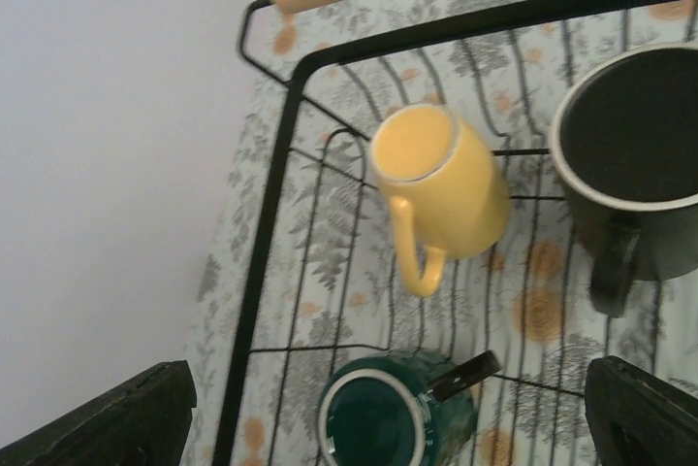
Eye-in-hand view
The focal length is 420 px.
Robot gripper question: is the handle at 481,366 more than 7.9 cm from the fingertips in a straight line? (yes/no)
yes
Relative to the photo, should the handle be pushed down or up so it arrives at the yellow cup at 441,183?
up
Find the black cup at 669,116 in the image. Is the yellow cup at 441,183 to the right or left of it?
left
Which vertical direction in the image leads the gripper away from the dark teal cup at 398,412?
up
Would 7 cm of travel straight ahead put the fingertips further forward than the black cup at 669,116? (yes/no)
no
